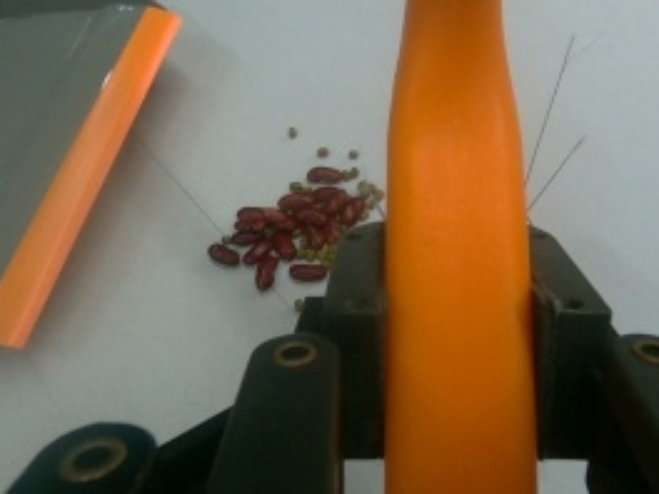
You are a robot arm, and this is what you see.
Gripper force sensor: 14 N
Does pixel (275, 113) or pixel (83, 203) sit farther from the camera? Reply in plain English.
In this photo, of pixel (275, 113) and pixel (83, 203), the more distant one is pixel (275, 113).
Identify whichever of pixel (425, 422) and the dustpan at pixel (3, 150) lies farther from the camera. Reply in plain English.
Comparing how far pixel (425, 422) and the dustpan at pixel (3, 150) are from the camera, the farther is the dustpan at pixel (3, 150).
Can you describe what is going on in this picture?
A dark gripper is holding a smooth handle over a pale surface. Behind it is a small pile of dark red beans mixed with smaller round greenish ones, and part of a dustpan shows at the upper left.
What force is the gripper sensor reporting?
The gripper force sensor reads 14 N.
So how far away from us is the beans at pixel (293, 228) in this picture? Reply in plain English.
The range from the camera to the beans at pixel (293, 228) is 0.246 metres.
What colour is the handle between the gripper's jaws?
Orange
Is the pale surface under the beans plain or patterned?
Plain
